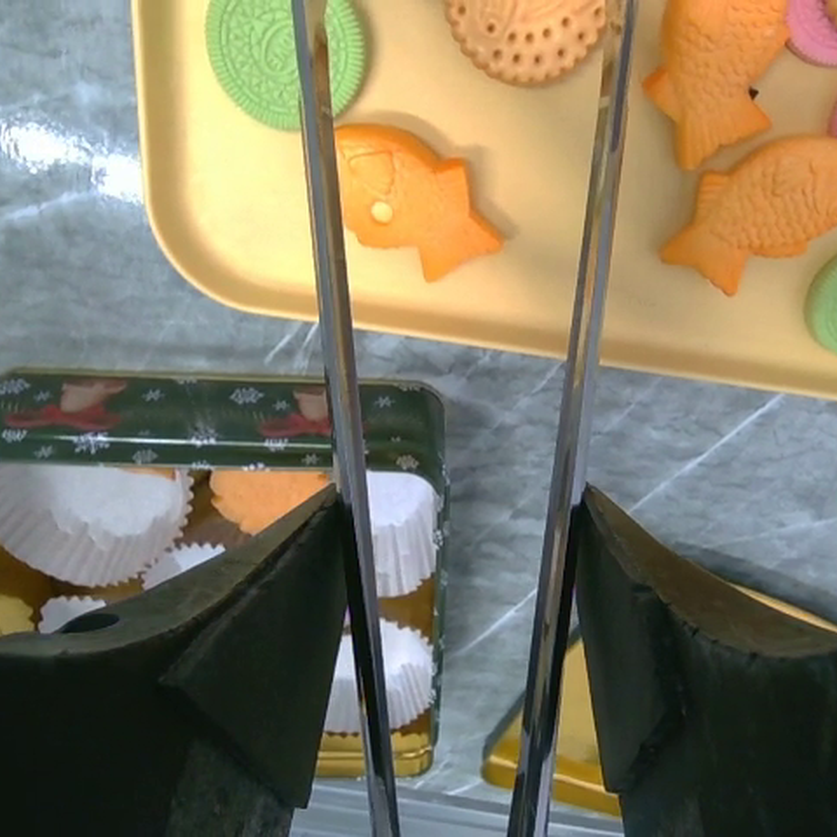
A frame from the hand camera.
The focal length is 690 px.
**Question:** Which side of centre would the yellow tray at pixel <225, 182> appear on in a copy of this photo wrongly mirrored left-to-right once, right or left?
a. right b. left
**Answer:** a.

**Question:** Which side border of the image, left or right, has less space between it and the orange cookie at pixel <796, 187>?
a. right b. left
**Answer:** a.

**Question:** If the orange cookie were slid sideways to the nearer side edge of the photo, which edge would it reach, right or left?
a. left b. right
**Answer:** b.

